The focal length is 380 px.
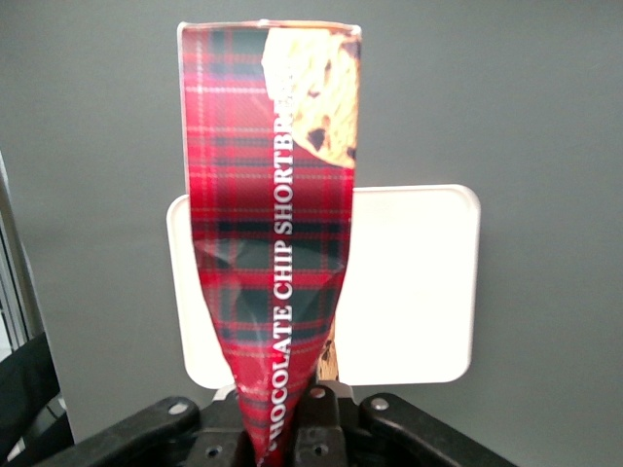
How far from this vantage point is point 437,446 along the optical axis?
0.090m

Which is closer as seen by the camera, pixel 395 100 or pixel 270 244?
pixel 270 244

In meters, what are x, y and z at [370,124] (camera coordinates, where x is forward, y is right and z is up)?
(0.454, 0.068, 0.138)

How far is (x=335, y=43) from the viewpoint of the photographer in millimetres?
88

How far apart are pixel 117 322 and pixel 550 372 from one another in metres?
0.597

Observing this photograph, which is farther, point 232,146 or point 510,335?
point 510,335

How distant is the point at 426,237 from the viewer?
0.477 metres

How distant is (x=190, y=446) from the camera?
0.334 ft

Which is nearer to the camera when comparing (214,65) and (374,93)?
(214,65)

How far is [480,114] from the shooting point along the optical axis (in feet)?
1.488

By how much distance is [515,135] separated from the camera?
1.503 feet

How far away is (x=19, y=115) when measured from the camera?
1.484ft

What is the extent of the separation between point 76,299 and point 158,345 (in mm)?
124

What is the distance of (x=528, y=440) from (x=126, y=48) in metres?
0.744

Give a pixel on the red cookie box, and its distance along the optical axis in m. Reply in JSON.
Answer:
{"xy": [272, 234], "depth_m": 0.093}

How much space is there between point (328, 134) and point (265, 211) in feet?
0.079

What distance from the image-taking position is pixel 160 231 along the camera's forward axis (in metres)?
0.479

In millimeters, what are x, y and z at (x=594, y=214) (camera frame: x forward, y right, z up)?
(477, 356, 31)
